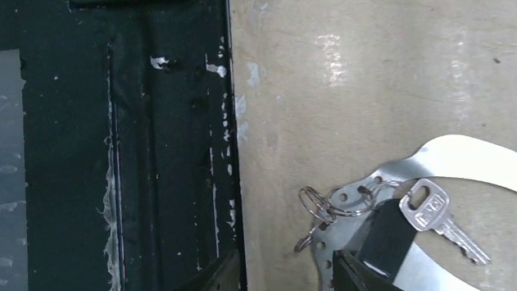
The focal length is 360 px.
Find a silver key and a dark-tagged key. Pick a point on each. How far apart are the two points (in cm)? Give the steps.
Silver key: pixel (428, 217), depth ≈ 17.7 cm
Dark-tagged key: pixel (382, 252), depth ≈ 17.3 cm
Gap across the image ≈ 2.9 cm
Depth gap = 17.7 - 17.3 = 0.4 cm
Total distance = √(gap across the image² + depth gap²) = √(2.9² + 0.4²) = 2.9 cm
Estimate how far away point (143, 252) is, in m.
0.182
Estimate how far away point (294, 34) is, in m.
0.187
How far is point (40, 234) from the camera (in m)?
0.183
